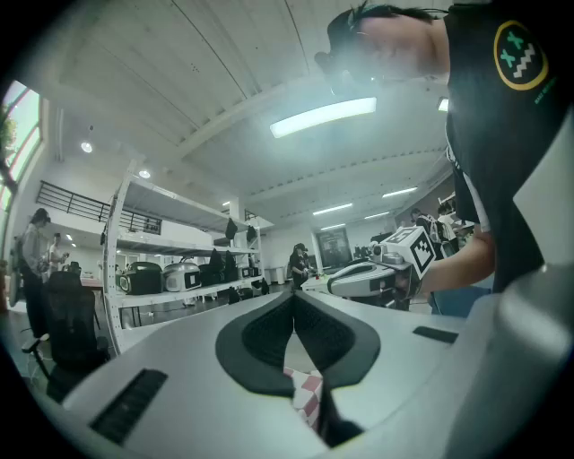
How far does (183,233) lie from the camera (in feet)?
14.340

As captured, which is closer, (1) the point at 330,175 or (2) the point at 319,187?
(1) the point at 330,175

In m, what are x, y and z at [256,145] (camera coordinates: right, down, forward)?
(-0.463, -1.194, 1.794)

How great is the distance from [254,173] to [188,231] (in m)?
3.771

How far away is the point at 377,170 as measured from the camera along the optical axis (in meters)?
2.705

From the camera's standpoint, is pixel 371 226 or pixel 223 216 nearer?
pixel 223 216

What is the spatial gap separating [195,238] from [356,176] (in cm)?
528.9

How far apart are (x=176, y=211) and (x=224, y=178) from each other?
1.430 m

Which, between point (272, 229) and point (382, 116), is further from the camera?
point (272, 229)

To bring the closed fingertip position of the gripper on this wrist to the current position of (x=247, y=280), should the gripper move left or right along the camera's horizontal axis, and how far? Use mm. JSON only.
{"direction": "left", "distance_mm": 559}

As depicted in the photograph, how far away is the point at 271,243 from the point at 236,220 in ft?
12.989

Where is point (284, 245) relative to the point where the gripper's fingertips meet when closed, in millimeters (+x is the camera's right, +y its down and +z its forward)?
(-161, 716, 5436)

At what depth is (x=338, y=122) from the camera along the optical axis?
5.041ft

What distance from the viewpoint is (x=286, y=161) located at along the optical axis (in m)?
2.248

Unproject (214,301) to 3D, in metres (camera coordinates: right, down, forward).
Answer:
(-1.945, 1.988, 3.053)

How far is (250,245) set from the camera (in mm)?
2383

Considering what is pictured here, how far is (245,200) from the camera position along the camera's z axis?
10.578 ft

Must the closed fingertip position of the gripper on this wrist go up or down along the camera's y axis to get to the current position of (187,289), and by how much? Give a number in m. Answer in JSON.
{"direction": "down", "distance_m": 0.491}

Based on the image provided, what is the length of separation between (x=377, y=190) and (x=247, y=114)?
4.124 meters

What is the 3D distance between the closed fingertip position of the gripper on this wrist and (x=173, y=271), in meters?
1.345

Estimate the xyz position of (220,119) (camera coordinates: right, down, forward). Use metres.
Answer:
(-0.760, -1.194, 1.181)

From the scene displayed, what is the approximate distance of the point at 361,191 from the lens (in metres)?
3.696

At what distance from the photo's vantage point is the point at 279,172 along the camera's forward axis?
251.0 cm

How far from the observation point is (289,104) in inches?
48.87

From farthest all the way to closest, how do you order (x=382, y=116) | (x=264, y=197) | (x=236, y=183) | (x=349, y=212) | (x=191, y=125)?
(x=349, y=212)
(x=264, y=197)
(x=236, y=183)
(x=382, y=116)
(x=191, y=125)

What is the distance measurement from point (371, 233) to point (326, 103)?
6012mm

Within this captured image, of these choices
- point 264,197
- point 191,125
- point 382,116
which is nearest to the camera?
point 191,125
